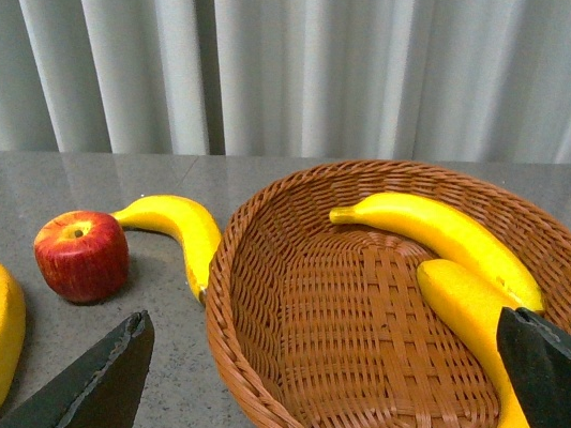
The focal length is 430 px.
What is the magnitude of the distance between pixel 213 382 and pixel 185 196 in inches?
11.44

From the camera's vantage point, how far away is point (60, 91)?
619mm

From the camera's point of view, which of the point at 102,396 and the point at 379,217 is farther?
the point at 379,217

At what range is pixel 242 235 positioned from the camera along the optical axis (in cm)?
30.9

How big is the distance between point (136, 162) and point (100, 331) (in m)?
0.35

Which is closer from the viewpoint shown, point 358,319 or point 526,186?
point 358,319

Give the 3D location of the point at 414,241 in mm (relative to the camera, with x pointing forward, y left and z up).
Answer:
(398, -119, -26)

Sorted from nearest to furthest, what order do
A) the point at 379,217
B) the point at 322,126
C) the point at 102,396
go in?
1. the point at 102,396
2. the point at 379,217
3. the point at 322,126

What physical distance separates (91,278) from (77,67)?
420 millimetres

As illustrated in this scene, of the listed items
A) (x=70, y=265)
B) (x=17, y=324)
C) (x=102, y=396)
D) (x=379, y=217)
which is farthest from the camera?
(x=379, y=217)

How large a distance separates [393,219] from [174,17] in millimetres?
396

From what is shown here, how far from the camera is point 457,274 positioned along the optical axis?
1.032ft

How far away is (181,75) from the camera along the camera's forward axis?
0.60 meters

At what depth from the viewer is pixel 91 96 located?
0.65 metres

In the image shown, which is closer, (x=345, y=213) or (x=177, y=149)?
(x=345, y=213)

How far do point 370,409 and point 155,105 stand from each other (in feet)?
1.83

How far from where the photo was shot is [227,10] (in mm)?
549

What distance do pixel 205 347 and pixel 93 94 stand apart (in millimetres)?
500

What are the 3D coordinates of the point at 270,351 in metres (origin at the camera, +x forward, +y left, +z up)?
(0.277, 0.010, -0.090)

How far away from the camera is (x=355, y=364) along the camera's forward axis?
0.902ft

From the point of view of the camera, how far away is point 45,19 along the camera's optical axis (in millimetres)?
570

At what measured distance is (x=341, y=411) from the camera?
243 mm

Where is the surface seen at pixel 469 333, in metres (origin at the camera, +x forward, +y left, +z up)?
(0.278, -0.121, -0.078)
